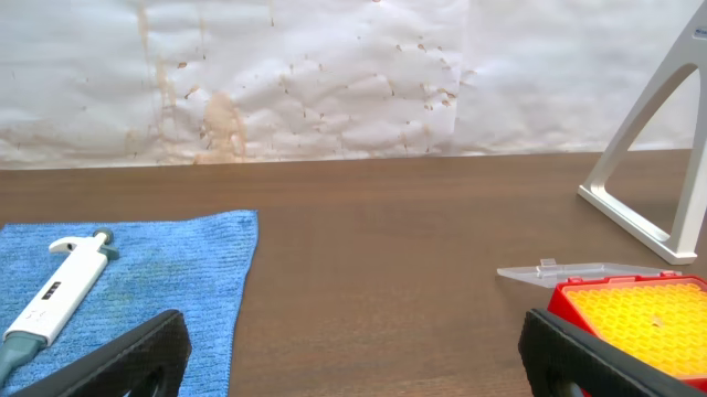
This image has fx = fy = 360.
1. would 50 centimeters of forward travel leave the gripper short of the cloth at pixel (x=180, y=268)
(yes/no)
No.
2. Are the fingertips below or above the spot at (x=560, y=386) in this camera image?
Above.
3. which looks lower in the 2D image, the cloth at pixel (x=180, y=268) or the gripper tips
The gripper tips.
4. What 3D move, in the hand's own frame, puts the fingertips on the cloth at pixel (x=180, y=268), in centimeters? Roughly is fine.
Left by 18 centimeters; down by 15 centimeters; forward by 21 centimeters.
